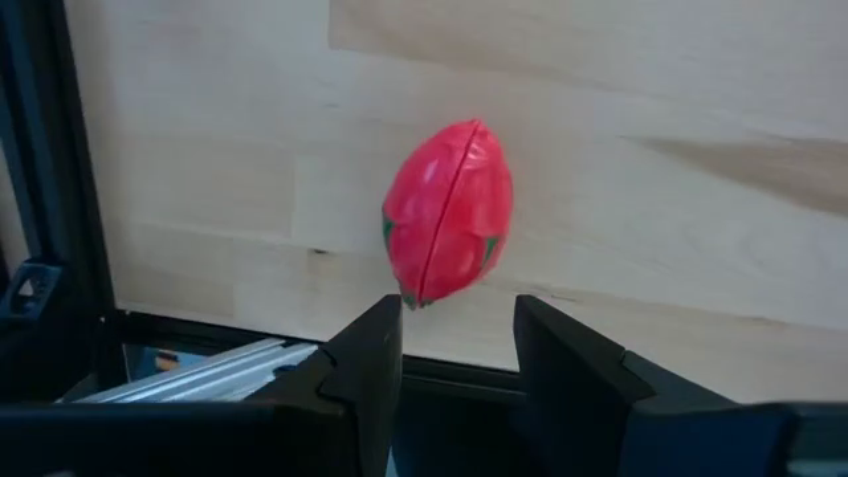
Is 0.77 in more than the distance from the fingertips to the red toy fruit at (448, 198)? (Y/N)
N
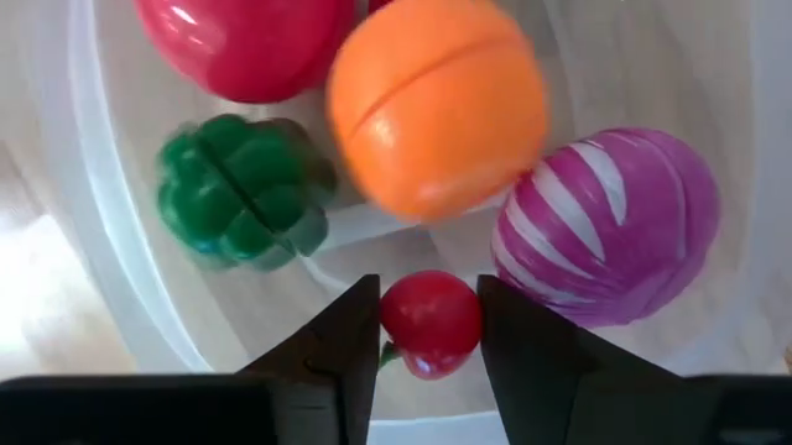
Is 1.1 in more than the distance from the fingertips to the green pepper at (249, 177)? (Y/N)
N
